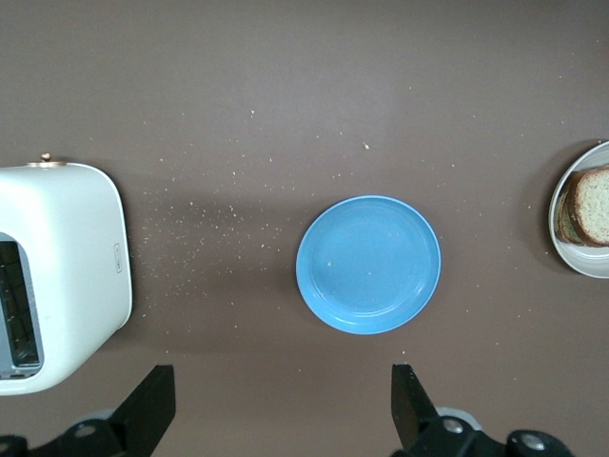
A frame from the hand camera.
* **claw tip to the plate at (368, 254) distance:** 366 millimeters.
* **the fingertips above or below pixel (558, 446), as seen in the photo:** Above.
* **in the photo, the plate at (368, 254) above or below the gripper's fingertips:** Above.
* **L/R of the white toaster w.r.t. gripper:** Left.
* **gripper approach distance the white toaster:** 193 millimeters.
